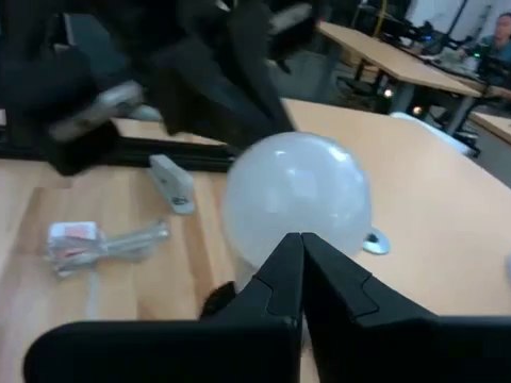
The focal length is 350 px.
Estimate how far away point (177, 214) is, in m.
0.524
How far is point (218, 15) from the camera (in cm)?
17.8
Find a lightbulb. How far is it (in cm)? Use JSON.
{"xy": [297, 186], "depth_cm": 12.8}
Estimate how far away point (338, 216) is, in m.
0.128
